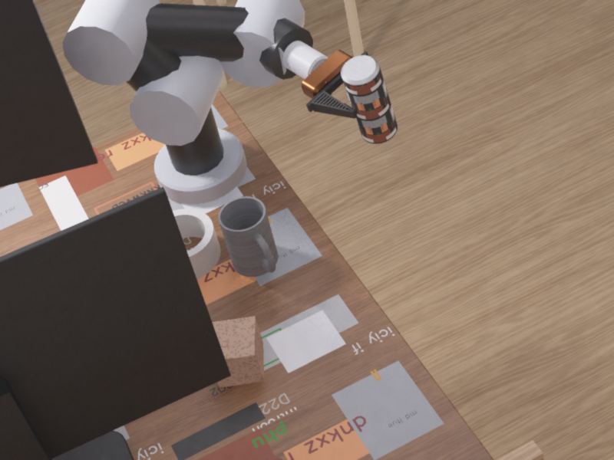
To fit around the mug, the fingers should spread seven centimetres.
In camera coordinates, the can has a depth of one hundred sixty-seven centimetres.
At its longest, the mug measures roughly eleven centimetres.
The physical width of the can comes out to five centimetres.
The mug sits one hundred sixty-nine centimetres from the camera.
